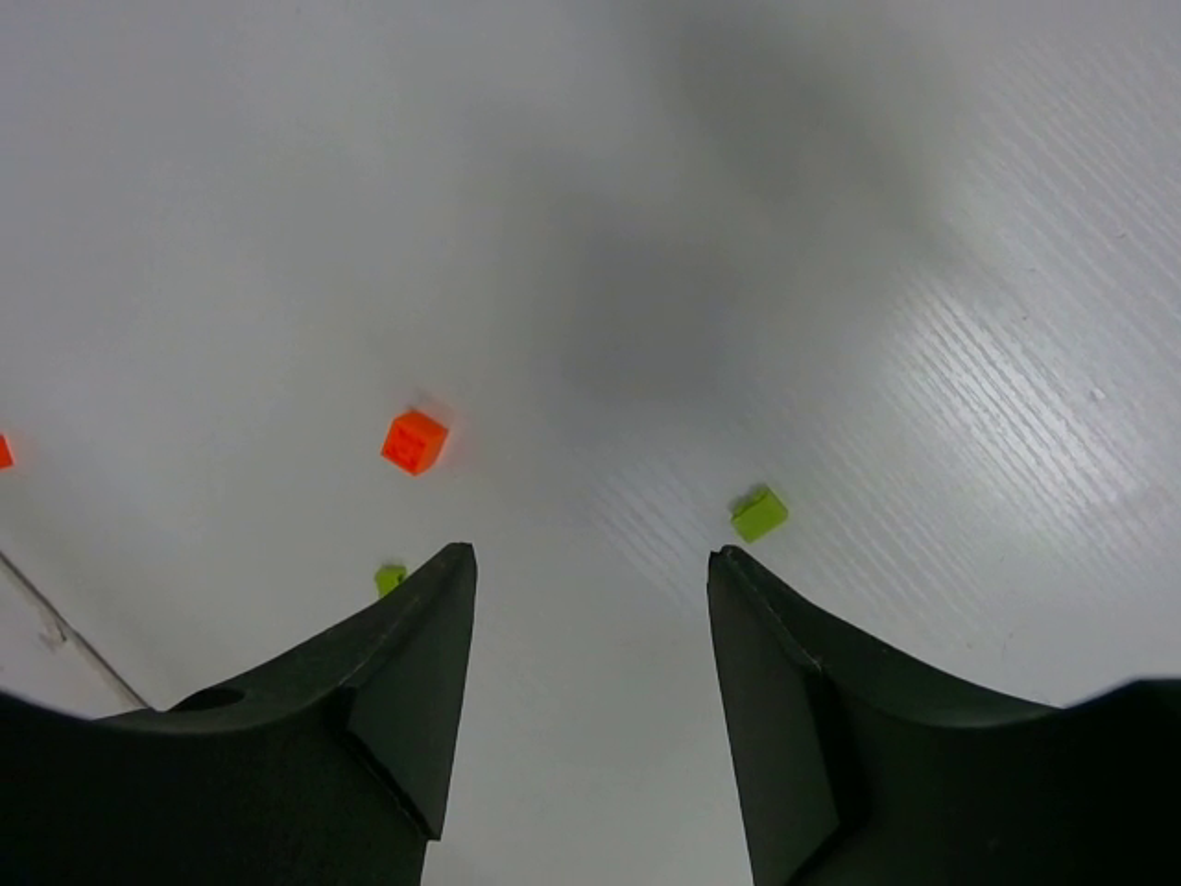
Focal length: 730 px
- Which one, the green lego @ (761, 512) or the orange lego @ (416, 438), is not the rightmost of the two?
= the orange lego
- Wiping the photo from its right edge toward its left edge, which gets reached sooner, the green lego @ (761, 512) or the orange lego @ (416, 438)?
= the green lego
